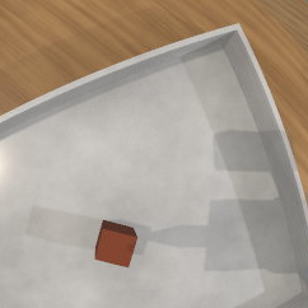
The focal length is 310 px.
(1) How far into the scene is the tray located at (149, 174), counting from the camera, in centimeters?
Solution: Roughly 23.1 cm.
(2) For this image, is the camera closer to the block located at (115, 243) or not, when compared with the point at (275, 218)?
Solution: Yep.
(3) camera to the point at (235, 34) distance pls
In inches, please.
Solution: Looks like 8.5 in.
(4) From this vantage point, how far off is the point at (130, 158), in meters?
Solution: Close to 0.229 m.
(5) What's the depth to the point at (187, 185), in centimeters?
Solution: Close to 23.6 cm.
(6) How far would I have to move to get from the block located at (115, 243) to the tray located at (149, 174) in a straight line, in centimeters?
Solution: I get 5.9 cm.
